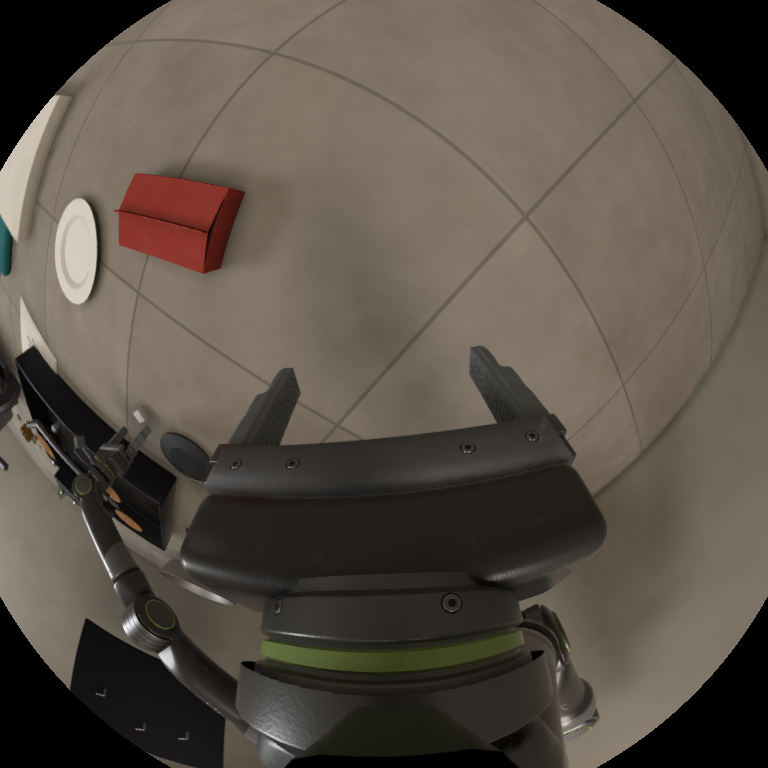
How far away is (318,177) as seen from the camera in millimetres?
282

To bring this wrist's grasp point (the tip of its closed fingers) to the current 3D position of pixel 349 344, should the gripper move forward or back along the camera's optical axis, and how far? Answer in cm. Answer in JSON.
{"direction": "forward", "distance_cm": 25.6}

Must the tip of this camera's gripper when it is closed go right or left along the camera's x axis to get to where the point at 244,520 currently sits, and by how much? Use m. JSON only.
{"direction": "left", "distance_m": 0.034}

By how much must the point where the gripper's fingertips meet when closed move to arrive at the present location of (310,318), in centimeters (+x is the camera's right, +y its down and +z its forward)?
(-11.4, -9.4, 23.1)

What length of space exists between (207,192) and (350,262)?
23.9 centimetres

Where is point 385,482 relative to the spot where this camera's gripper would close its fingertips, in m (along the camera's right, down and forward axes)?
(0.001, 0.033, -0.100)

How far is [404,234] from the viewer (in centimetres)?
33.3

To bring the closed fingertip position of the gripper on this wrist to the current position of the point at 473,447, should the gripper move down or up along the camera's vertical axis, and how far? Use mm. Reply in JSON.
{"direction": "down", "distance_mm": 26}

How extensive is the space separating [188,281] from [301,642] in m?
0.501

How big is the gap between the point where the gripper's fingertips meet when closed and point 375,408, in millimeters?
328

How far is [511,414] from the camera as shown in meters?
0.103

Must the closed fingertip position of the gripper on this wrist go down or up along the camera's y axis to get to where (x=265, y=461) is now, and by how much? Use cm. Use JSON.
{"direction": "down", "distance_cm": 3.2}

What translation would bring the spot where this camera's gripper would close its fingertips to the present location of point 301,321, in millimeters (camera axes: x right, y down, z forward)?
(-129, -90, 233)

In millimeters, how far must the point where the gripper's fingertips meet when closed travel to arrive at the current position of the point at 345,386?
305

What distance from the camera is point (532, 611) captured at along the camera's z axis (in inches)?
6.64

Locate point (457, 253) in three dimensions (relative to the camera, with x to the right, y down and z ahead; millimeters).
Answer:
(108, -192, 347)

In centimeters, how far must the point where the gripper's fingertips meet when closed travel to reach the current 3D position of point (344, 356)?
27.7

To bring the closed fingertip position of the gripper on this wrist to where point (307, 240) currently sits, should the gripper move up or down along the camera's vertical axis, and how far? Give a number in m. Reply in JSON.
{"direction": "up", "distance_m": 0.198}

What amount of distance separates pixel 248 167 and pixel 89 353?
2.140 ft

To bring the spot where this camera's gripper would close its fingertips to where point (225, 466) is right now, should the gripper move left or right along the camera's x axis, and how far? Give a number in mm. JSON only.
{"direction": "left", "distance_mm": 50}
